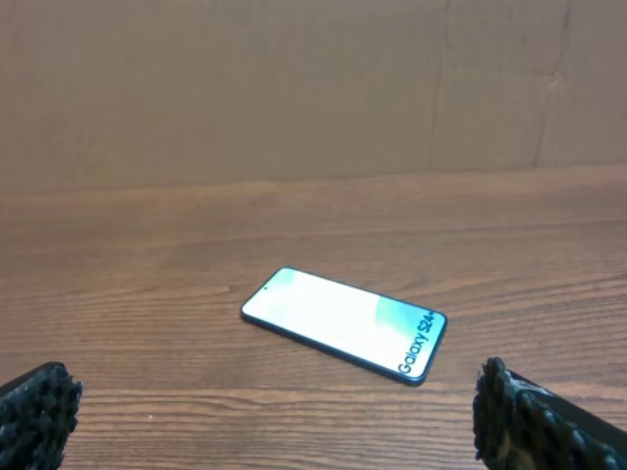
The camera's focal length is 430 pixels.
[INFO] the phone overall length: 0.156 m.
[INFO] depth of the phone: 0.334 m.
